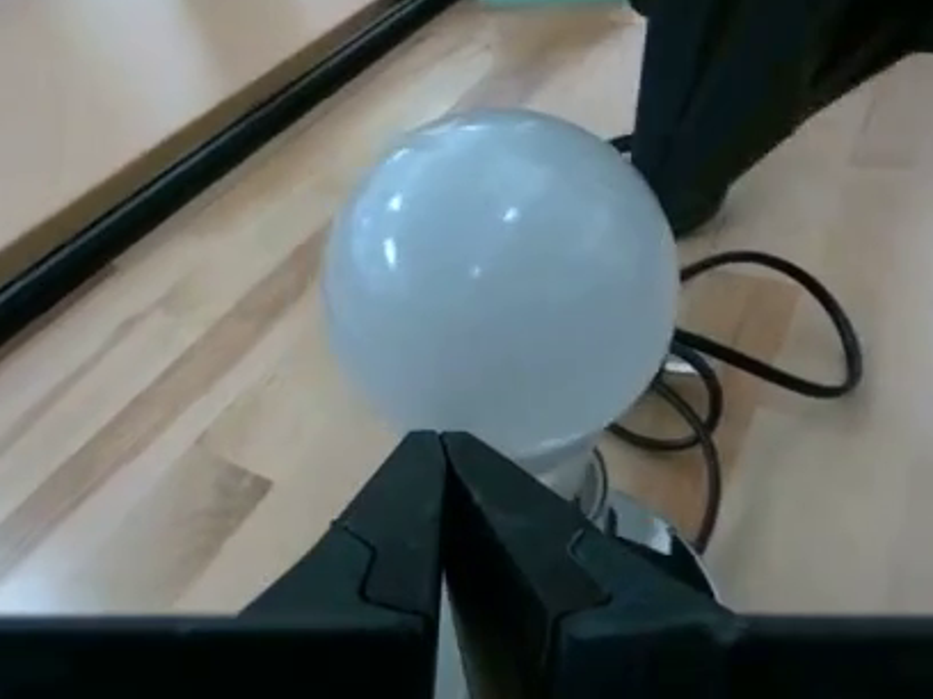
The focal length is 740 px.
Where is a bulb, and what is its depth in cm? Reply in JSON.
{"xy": [504, 259], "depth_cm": 10.5}
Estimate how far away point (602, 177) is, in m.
0.112
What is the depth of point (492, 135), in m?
0.115
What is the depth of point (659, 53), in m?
0.132
